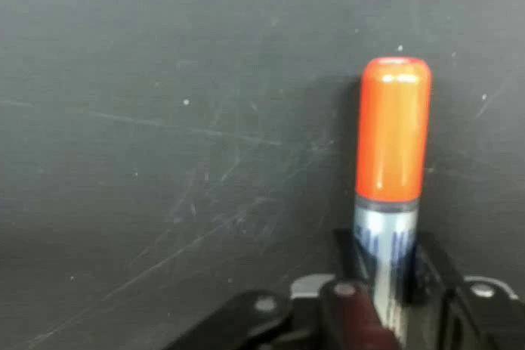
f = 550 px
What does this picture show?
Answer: A black gripper holds a marker with an orange cap and a pale barrel over a dark, scratched surface.
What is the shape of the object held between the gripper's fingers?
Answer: A cylinder
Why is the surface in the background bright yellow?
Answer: The surface isn't bright yellow; it is dark grey.
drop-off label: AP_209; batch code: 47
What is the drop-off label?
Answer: AP_209
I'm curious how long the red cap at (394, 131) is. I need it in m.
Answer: about 0.038 m
